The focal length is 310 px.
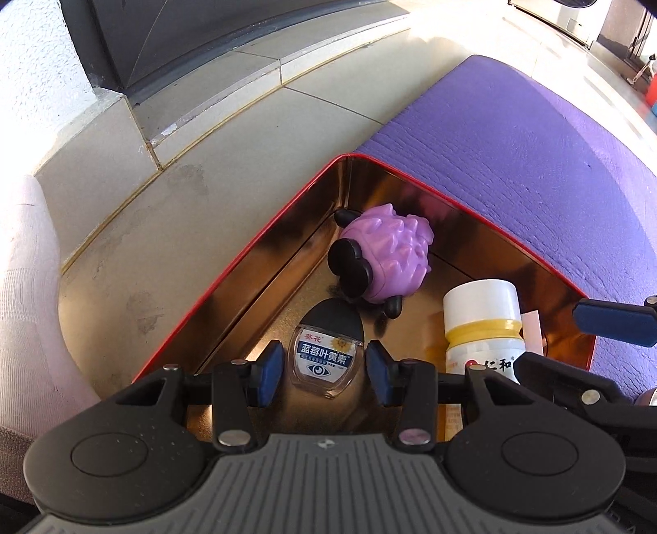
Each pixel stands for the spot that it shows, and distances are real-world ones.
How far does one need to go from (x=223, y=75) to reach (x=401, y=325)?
1.092ft

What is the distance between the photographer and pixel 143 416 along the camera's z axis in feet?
0.197

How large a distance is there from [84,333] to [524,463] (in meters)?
0.285

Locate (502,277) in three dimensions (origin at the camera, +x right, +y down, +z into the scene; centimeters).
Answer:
(10.9, 0.2, 16.7)

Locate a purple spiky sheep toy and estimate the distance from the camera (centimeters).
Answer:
(385, 258), 15.0 centimeters

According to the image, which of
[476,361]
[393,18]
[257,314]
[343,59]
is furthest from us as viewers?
[393,18]

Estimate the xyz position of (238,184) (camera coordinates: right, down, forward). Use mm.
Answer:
(-79, -81, 263)

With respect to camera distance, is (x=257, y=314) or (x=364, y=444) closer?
(x=364, y=444)

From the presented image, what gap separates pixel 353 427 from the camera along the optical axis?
6.30 inches

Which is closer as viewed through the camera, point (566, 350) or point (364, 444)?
point (364, 444)

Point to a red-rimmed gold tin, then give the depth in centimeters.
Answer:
[287, 214], 15.0 centimeters

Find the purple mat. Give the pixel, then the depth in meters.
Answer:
[513,143], 0.280 meters

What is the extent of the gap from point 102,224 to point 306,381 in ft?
0.822

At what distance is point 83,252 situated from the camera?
23.0 centimetres

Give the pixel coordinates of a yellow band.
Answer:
[485,327]

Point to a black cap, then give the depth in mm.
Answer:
(334, 317), 158 mm

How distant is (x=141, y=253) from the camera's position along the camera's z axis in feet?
0.755

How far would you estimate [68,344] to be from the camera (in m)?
0.190

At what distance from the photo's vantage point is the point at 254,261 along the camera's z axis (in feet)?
0.488

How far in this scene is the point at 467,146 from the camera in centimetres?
27.0

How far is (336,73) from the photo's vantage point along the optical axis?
36.5cm

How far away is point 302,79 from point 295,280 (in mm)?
309
